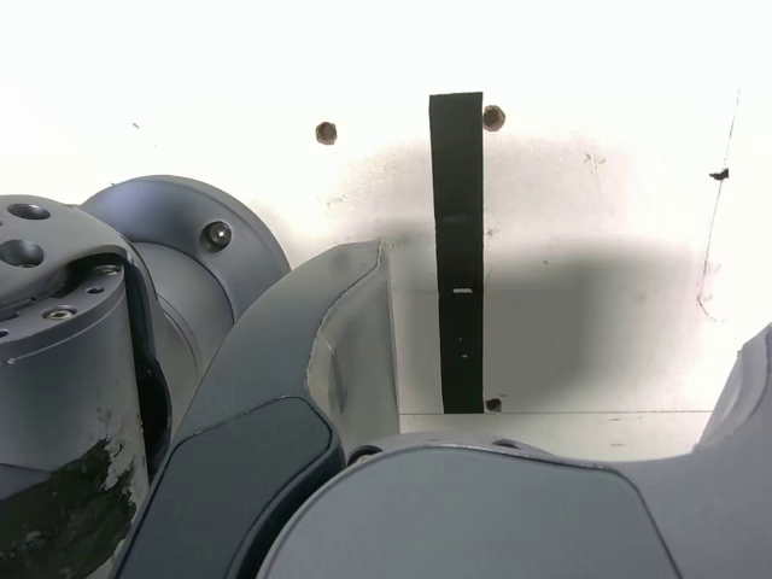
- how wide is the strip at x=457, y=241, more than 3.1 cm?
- no
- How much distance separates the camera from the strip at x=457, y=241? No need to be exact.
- 20 cm
